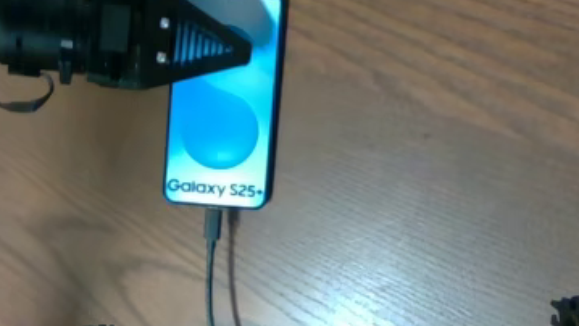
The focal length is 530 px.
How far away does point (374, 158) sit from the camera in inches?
13.86

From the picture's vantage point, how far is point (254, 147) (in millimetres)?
378

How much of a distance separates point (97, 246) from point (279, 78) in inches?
8.96

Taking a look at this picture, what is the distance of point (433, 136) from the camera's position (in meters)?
0.334

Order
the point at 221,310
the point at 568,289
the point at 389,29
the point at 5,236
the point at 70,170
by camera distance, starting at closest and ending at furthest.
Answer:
the point at 568,289, the point at 389,29, the point at 221,310, the point at 70,170, the point at 5,236

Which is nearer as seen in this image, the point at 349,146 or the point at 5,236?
the point at 349,146

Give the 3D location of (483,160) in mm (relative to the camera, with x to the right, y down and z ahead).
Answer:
(121, -1, 321)

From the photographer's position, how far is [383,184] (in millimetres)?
350

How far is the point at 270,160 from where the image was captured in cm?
37.9

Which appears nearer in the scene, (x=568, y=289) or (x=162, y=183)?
(x=568, y=289)

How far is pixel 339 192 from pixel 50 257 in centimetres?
29.3

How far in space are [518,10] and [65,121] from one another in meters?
0.382

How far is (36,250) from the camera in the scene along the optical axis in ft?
1.644

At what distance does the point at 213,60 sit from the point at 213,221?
12.4 cm

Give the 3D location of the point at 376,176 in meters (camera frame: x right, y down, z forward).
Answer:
(0.059, 0.009, 0.352)

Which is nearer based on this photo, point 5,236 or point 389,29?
point 389,29

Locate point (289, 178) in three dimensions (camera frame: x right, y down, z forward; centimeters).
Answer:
(0.1, 1.1, 38.1)

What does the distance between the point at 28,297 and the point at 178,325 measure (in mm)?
176

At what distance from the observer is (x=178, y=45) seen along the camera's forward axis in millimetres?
325

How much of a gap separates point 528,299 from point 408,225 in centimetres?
8.5

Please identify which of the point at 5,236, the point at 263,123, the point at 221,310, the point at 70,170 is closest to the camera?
the point at 263,123

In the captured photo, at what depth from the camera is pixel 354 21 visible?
35.5cm

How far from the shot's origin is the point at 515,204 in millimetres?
314
